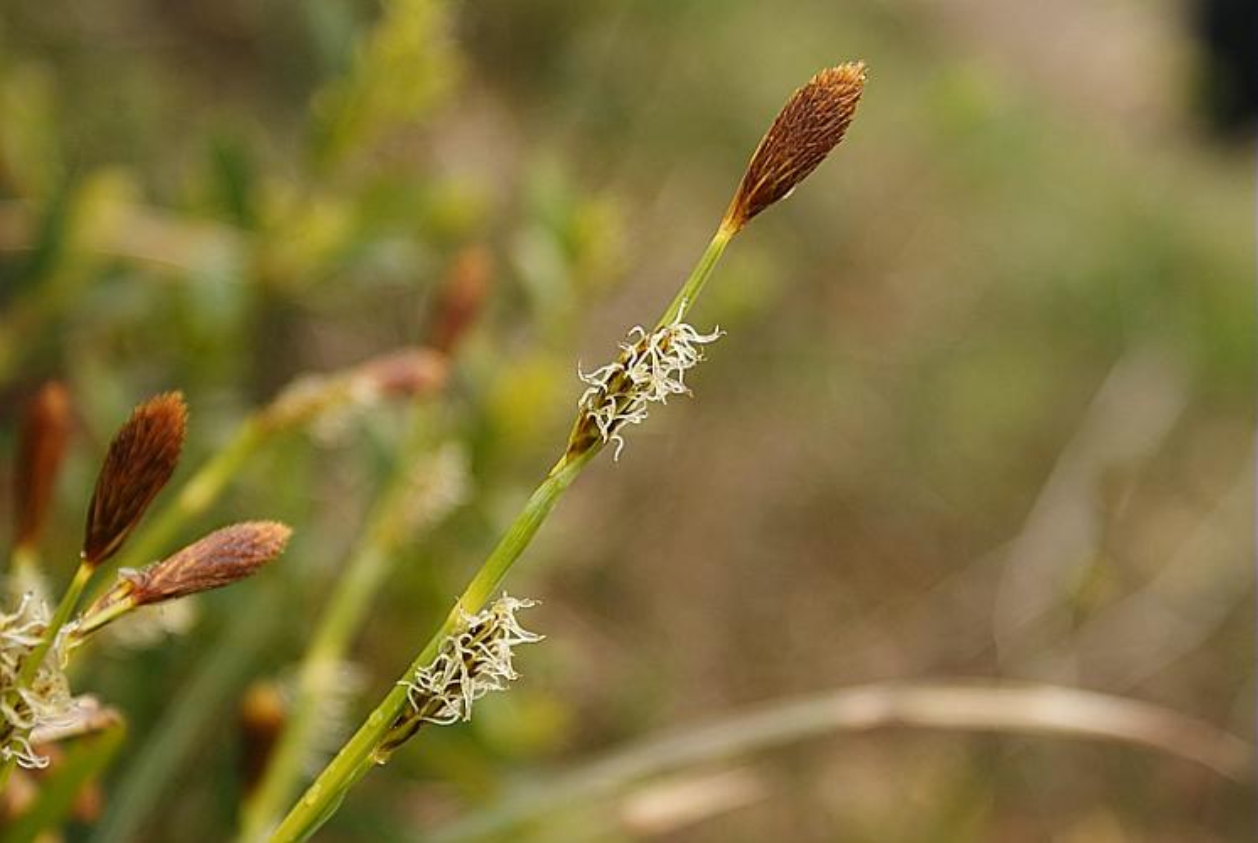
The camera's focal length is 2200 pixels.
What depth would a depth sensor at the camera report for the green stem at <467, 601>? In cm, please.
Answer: Around 15.9cm
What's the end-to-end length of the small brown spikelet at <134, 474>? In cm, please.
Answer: Around 1.4cm
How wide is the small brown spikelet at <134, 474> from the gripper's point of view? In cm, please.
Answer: Around 0.4cm
